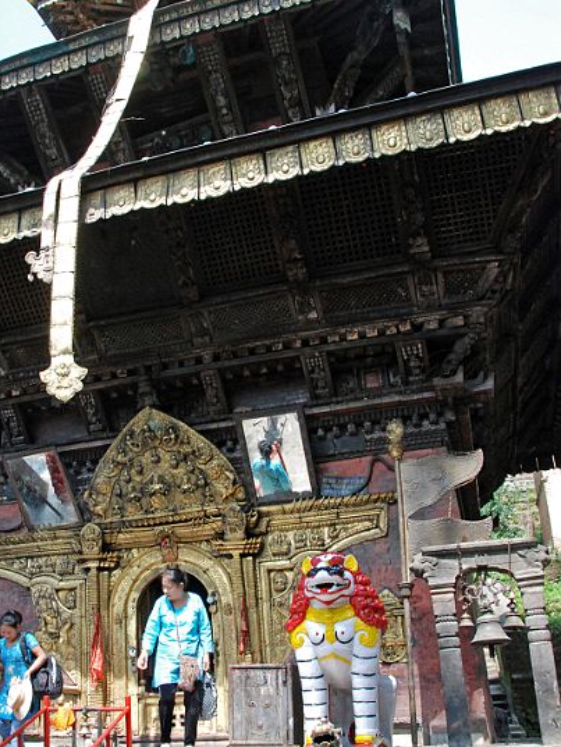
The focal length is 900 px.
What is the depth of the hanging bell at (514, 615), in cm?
751.6
